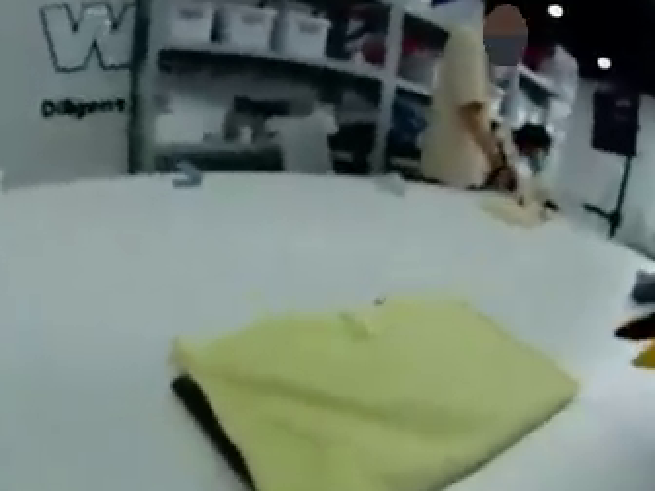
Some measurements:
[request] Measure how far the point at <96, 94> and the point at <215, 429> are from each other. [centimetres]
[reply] About 261 cm apart.
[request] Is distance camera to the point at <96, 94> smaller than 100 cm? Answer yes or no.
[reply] No
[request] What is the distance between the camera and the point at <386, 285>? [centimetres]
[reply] I'd estimate 55 cm.
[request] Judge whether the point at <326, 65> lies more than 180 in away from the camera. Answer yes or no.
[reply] No
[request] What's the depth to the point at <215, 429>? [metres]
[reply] Around 0.26 m.
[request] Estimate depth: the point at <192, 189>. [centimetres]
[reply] Estimated at 88 cm.
